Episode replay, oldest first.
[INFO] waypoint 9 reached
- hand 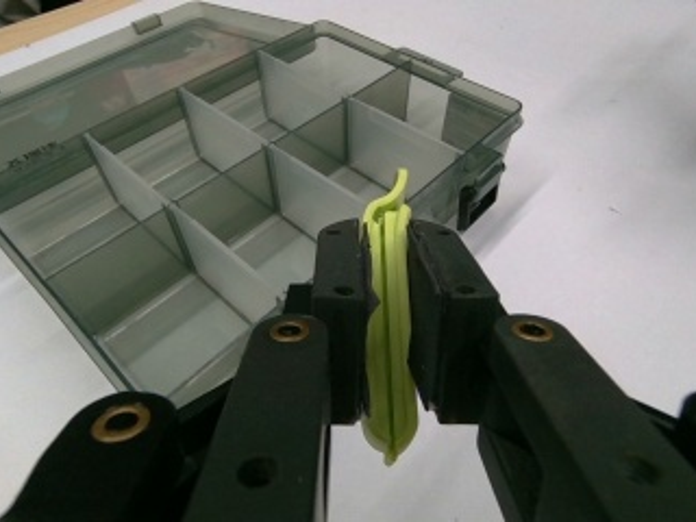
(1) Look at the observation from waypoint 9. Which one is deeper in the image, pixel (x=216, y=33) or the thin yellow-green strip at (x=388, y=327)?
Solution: pixel (x=216, y=33)
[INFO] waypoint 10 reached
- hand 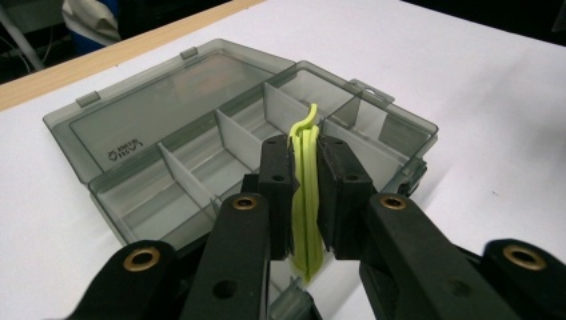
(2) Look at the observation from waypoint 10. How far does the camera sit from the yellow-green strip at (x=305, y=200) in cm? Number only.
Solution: 9.2
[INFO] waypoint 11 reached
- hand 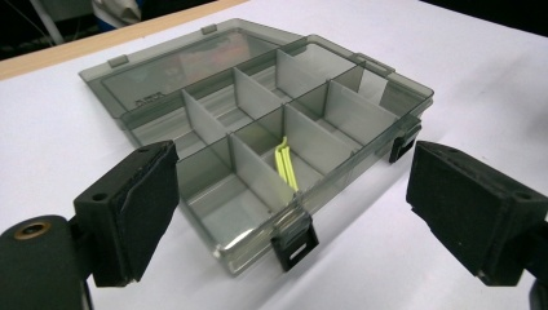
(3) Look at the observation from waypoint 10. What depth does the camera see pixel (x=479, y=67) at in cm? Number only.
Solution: 32.5
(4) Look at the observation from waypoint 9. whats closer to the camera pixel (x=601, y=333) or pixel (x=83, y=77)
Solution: pixel (x=601, y=333)
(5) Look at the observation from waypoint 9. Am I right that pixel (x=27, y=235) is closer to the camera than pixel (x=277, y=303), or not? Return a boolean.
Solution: False
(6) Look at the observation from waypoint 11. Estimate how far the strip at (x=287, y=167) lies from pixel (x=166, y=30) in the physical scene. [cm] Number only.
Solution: 28.7
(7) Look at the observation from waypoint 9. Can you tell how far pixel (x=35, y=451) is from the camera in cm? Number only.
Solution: 15.8
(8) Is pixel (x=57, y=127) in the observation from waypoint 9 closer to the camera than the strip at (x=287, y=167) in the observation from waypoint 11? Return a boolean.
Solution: False
